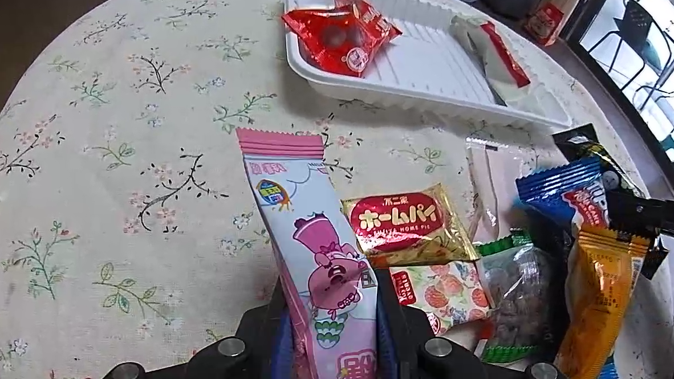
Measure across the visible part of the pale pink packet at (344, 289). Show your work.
Real size ≈ 2.7 cm
Endpoints: (288, 304), (376, 282)
Size in pixels = sqrt((376 - 288)^2 + (304 - 282)^2) = 91 px
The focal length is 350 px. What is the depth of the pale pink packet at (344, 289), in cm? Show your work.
Depth = focal length * real size / size in pixels = 350 * 2.7 / 91 = 10.4 cm
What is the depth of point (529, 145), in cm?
29.1
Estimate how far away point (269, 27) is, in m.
0.30
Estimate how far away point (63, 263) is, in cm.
14.1
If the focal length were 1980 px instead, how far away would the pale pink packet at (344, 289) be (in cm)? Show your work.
Depth = focal length * real size / size in pixels = 1980 * 2.7 / 91 = 58.7 cm
